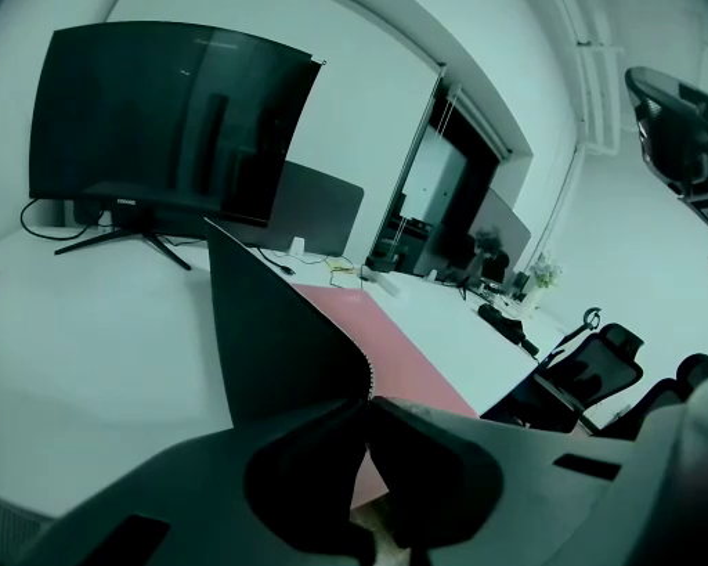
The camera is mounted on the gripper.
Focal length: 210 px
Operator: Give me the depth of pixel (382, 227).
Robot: Depth: 104.9 centimeters.
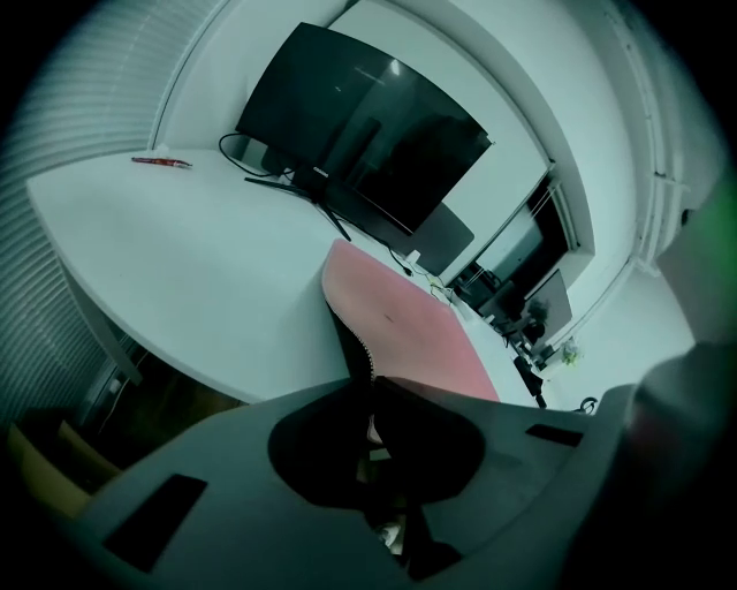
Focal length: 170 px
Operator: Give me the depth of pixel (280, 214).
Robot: Depth: 33.9 centimeters.
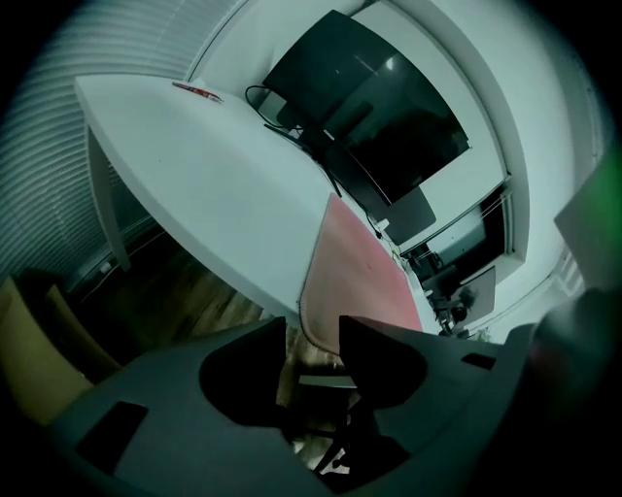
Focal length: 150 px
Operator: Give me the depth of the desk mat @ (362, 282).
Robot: Depth: 22.5 centimeters.
